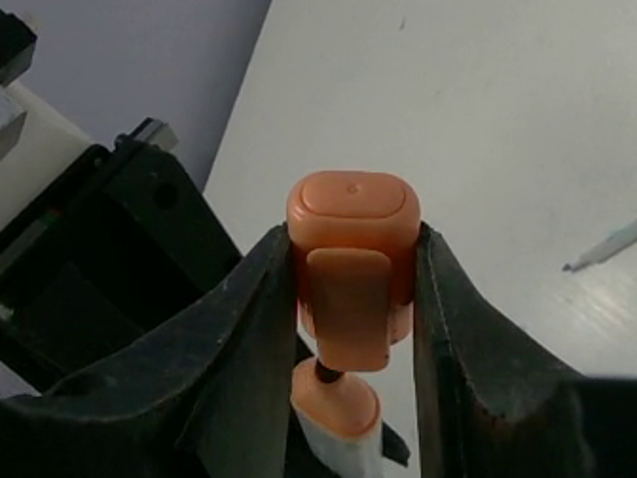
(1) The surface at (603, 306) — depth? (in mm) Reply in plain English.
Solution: From the lens, the surface at (603, 306) is about 435 mm away.
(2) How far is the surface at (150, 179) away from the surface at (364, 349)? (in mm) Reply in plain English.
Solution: Going straight from the surface at (150, 179) to the surface at (364, 349) covers 90 mm.
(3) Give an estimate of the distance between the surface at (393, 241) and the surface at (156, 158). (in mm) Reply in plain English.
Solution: The Euclidean distance from the surface at (393, 241) to the surface at (156, 158) measures 107 mm.
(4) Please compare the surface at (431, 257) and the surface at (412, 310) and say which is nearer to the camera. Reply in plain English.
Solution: The surface at (431, 257) and the surface at (412, 310) differ in depth, and the closer of them is the surface at (431, 257).
